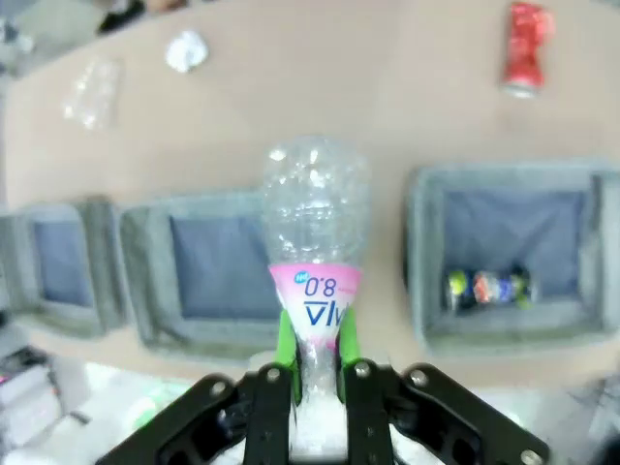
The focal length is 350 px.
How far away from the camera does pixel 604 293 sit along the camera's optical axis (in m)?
0.334

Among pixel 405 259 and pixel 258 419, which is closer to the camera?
pixel 258 419

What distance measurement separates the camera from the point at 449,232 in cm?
41.5

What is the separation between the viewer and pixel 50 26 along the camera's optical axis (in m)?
1.462

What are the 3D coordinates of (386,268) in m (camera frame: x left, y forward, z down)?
(-0.101, 0.448, 0.036)

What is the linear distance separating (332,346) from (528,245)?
0.397 m

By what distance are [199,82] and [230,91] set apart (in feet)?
0.171

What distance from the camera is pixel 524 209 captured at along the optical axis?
15.47 inches

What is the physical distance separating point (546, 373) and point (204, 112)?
0.637 metres

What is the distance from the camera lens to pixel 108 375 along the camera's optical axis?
739 millimetres

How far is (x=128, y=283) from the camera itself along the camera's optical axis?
43.4 centimetres

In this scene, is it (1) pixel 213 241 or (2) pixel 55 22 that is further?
(2) pixel 55 22

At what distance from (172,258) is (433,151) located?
385 millimetres

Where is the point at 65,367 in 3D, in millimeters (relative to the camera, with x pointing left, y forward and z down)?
(1546, 1799, 811)

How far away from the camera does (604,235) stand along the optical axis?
32.6cm

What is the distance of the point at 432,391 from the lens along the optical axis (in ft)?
0.301

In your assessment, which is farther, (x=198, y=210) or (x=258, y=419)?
(x=198, y=210)
